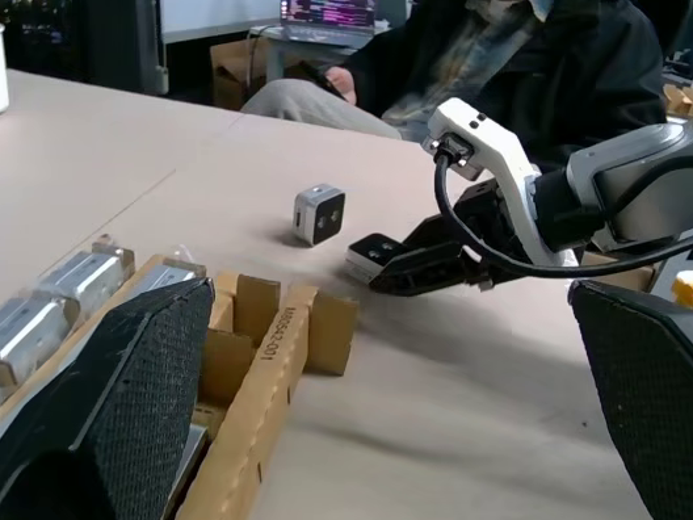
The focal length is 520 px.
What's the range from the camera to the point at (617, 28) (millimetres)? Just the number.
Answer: 850
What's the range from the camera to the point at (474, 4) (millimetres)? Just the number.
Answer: 973
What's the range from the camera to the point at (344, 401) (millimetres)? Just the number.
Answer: 272
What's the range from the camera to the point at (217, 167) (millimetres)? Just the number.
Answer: 532
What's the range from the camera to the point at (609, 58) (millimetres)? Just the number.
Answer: 846
